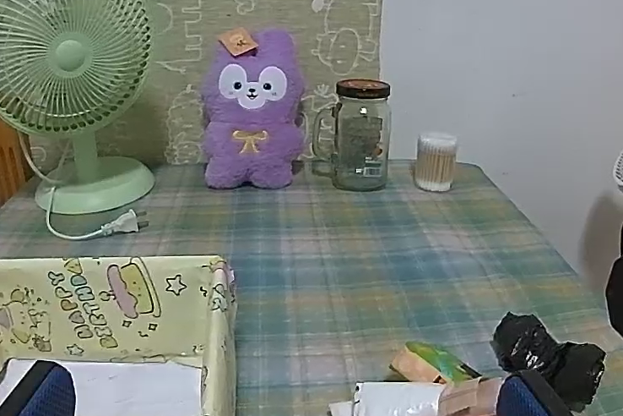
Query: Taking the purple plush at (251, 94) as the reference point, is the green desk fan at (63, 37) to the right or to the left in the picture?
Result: Left.
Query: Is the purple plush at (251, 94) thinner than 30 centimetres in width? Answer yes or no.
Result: Yes.
